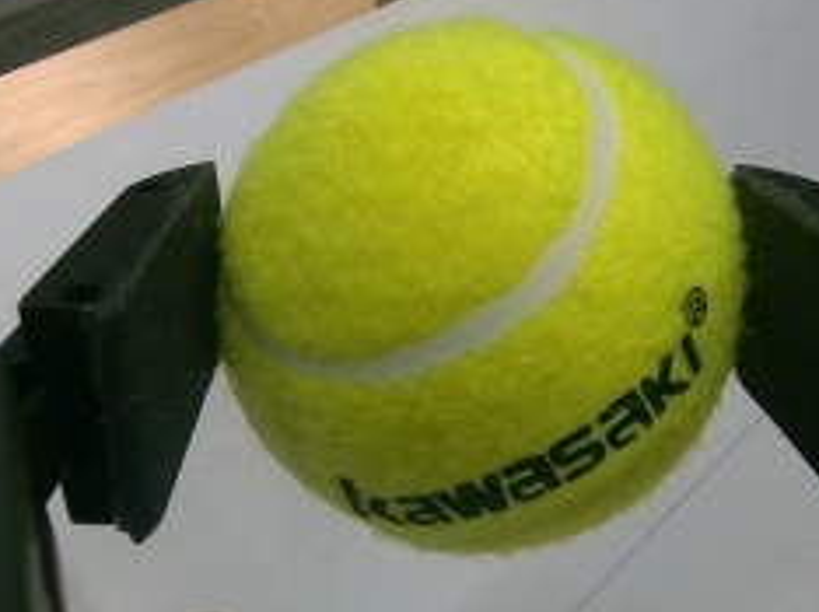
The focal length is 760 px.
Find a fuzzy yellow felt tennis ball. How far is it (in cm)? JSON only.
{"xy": [477, 285], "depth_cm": 6.3}
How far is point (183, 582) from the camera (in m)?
0.236
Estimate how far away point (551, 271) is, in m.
0.064
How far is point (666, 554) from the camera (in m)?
0.255
